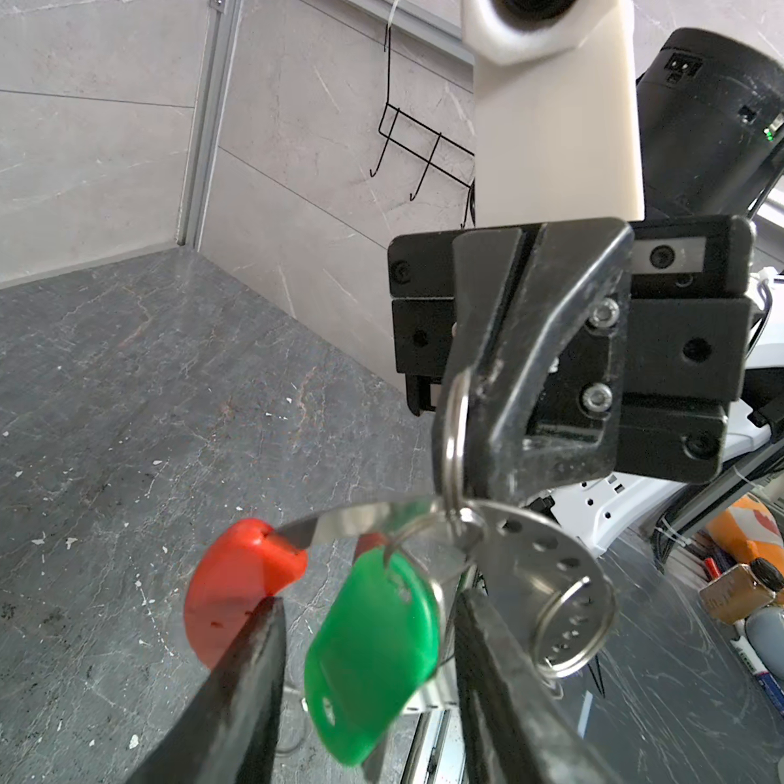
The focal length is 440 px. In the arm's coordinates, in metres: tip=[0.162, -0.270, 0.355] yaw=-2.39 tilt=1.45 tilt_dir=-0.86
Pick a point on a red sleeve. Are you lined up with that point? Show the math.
Red sleeve: at (234, 602)
Spot straight below the gripper: (368, 625)
Offset right in the picture ≈ -0.029 m
Offset up in the picture ≈ 0.001 m
Picture right, in the arm's axes = (cos(yaw), sin(yaw)) = (cos(-2.39), sin(-2.39)) = (-0.731, -0.683)
Picture up, in the arm's axes = (-sin(yaw), cos(yaw)) = (0.683, -0.731)
Move = offset right × picture right + offset up × picture up = -0.029 × (-0.731, -0.683) + 0.001 × (0.683, -0.731) = (0.022, 0.019) m
Target = tip + move = (0.162, -0.270) + (0.022, 0.019) = (0.184, -0.251) m
Length of the move = √(0.022² + 0.019²) = 0.029 m
Lined up (within 0.02 m)? 0.029 ≥ 0.02, so no
